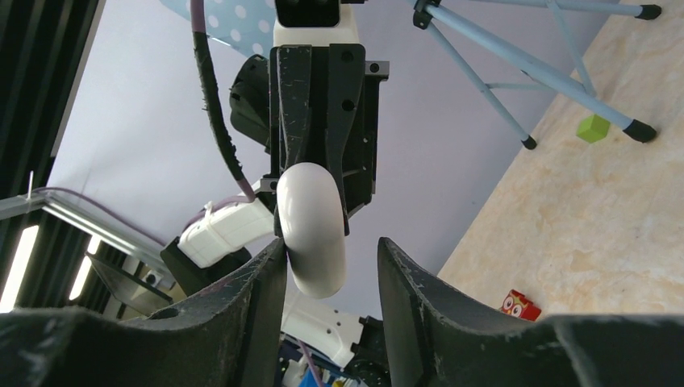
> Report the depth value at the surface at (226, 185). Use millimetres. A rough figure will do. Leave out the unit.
820
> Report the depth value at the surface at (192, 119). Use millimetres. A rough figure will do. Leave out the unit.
787
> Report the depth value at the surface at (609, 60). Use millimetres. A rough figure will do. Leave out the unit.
548
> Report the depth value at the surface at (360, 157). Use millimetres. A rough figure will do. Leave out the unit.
209
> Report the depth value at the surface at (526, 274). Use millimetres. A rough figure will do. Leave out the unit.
477
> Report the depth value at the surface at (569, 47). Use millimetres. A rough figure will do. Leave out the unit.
509
